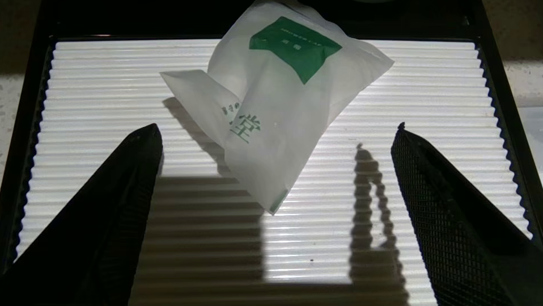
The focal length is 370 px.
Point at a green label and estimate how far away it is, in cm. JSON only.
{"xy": [304, 48], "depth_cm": 13.8}
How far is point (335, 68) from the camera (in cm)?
14.4
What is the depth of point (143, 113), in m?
0.157
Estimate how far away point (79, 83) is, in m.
0.160
